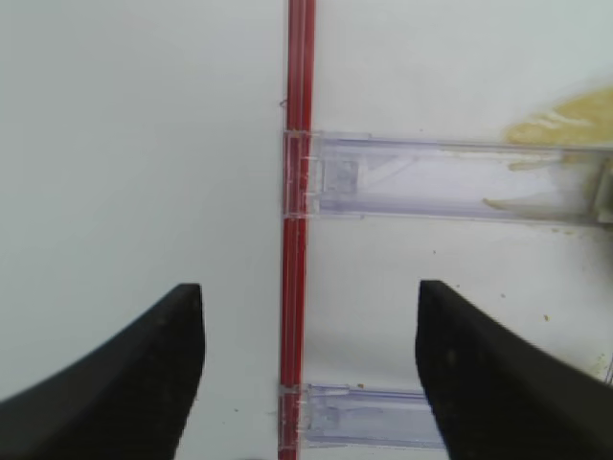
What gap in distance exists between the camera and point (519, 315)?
228 millimetres

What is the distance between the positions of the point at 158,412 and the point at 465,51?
0.546 feet

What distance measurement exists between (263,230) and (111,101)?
0.282 ft

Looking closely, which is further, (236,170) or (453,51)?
(236,170)

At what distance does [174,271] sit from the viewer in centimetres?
23.0

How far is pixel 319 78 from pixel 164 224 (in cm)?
9.9

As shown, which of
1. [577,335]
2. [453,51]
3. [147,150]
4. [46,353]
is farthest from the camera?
[46,353]

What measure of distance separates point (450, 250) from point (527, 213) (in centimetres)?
3.7

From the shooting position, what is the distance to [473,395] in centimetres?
8.6

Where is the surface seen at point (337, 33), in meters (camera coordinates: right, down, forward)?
(0.012, -0.069, 0.187)

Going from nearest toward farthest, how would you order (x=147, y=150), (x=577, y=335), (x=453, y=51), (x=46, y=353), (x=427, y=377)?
(x=427, y=377) → (x=453, y=51) → (x=147, y=150) → (x=577, y=335) → (x=46, y=353)

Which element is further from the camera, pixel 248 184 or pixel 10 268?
pixel 10 268

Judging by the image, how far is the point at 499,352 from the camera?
0.08 m

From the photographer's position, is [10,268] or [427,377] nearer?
[427,377]

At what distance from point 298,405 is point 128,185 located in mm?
146

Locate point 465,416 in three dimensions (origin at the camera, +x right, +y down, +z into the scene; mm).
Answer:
(30, 40, 90)

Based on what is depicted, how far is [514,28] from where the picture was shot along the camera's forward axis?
0.18 m

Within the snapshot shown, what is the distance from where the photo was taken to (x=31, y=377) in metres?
0.26

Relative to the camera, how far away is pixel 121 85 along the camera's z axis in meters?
0.20

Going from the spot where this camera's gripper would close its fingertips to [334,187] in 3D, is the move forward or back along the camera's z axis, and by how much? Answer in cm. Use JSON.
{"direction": "forward", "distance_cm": 8.9}

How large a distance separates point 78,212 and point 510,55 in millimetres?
200

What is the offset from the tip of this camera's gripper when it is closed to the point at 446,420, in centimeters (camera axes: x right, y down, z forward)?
(2.9, 1.7, -2.0)

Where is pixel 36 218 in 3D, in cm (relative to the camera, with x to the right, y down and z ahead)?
(-12.7, 0.5, 22.3)

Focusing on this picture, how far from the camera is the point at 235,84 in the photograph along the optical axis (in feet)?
0.64

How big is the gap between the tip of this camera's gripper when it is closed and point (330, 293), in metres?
0.11

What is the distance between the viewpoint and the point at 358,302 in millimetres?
230

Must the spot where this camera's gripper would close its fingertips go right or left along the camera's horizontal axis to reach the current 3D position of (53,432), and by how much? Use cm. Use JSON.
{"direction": "left", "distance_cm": 3.2}
